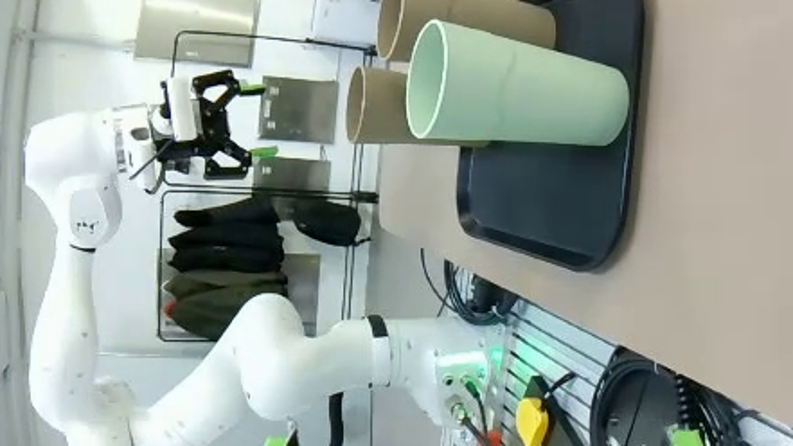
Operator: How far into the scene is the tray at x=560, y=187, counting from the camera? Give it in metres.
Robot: 0.590 m
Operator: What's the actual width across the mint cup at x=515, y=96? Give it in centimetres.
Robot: 7.5 cm
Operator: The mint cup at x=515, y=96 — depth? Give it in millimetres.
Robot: 450 mm
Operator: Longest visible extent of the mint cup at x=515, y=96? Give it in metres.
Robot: 0.174 m
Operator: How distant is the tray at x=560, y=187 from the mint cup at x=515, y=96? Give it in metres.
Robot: 0.157 m
